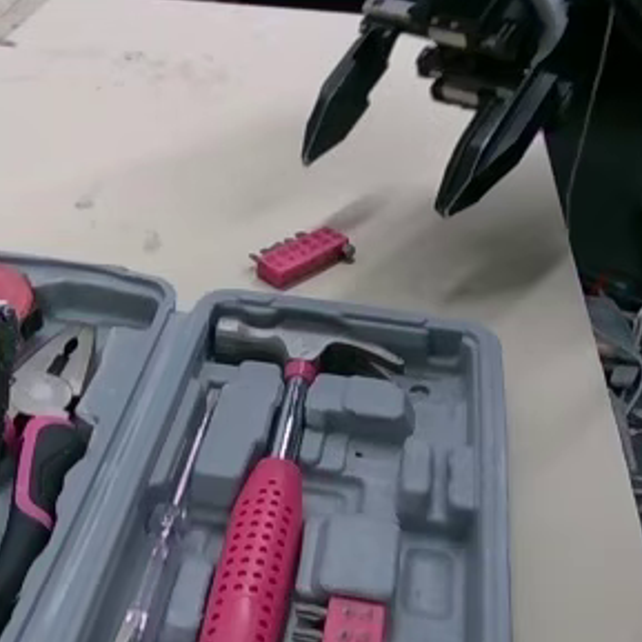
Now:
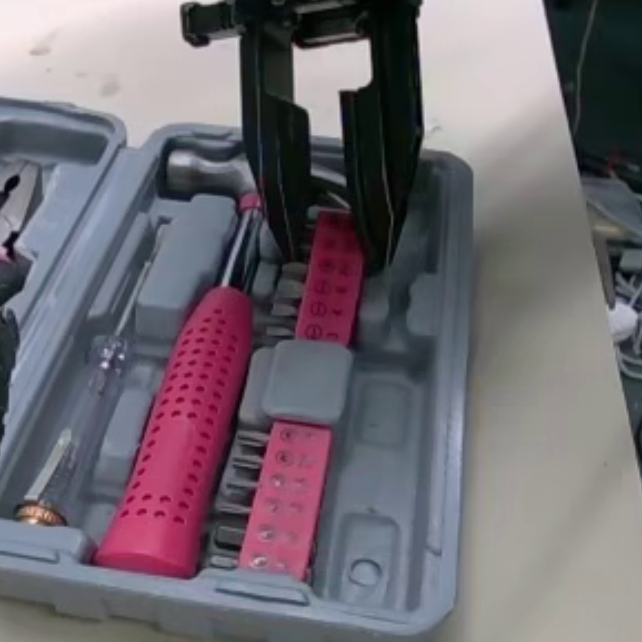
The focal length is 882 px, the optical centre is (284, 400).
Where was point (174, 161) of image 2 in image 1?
[222, 326]
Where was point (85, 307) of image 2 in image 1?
[146, 476]
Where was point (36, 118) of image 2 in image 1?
[90, 280]
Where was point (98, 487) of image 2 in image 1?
out of view
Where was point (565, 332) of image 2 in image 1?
[591, 497]
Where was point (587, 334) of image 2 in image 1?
[612, 500]
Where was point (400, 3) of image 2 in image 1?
moved
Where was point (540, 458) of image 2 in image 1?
[576, 627]
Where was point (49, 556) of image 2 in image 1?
out of view
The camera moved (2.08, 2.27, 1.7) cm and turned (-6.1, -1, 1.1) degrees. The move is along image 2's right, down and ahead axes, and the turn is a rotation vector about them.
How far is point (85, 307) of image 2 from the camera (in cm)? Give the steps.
Match in image 1: (146, 476)
Lens distortion: small
Corrected for the turn = (146, 476) rotated by (6.1, 1, -1.1) degrees = (163, 384)
Disparity in x = 163 - 85 = 78 px
Pixels from centre = 163 - 284 = -121 px
Depth = (focal length · move right - pixels from centre · move ahead) / disparity = (882 · 2.08 - (-121) · 1.7) / 78 = (1834.56 - (-205.7)) / 78 = 2040.26 / 78 = 26.2 cm
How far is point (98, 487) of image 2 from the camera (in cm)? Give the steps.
Match in image 1: out of view, so can't triangulate
Depth by eye ≈ 22.8 cm
